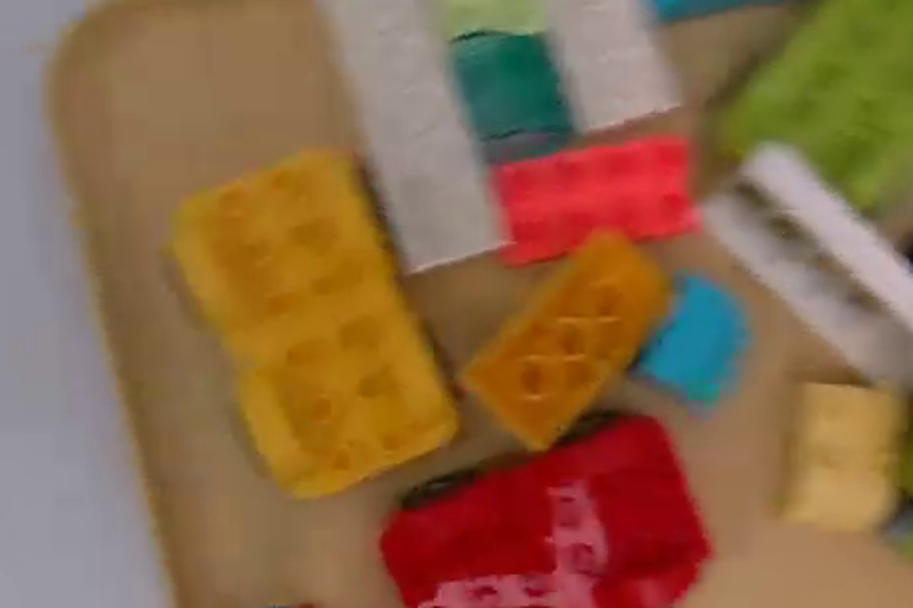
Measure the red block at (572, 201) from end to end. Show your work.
Real size ≈ 5.9 cm
Edge pixels: (506, 214), (687, 180)
Size in pixels = √((687 - 506)² + (214 - 180)²) = 184 px
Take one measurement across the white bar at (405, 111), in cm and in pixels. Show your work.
Real size ≈ 3.0 cm
Edge pixels: (364, 125), (456, 94)
Size in pixels = √((456 - 364)² + (125 - 94)²) = 97 px
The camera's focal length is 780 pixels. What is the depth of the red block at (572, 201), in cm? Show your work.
Depth = focal length · real size / size in pixels = 780 · 5.9 / 184 = 25.0 cm
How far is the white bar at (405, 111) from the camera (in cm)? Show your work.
Depth = focal length · real size / size in pixels = 780 · 3.0 / 97 = 24.1 cm
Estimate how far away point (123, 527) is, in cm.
24.2
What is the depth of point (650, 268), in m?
0.237
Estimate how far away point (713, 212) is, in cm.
26.1
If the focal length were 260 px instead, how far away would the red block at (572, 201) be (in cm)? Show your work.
Depth = focal length · real size / size in pixels = 260 · 5.9 / 184 = 8.3 cm
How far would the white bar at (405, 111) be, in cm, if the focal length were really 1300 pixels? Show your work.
Depth = focal length · real size / size in pixels = 1300 · 3.0 / 97 = 40.2 cm
